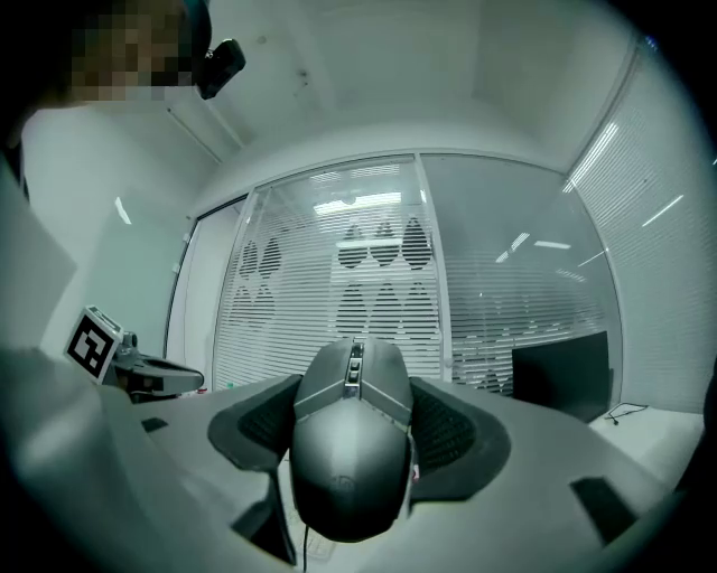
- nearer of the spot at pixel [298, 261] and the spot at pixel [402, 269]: the spot at pixel [402, 269]
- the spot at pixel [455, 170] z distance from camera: 0.79 metres
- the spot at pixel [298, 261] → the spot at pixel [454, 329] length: 0.81 metres
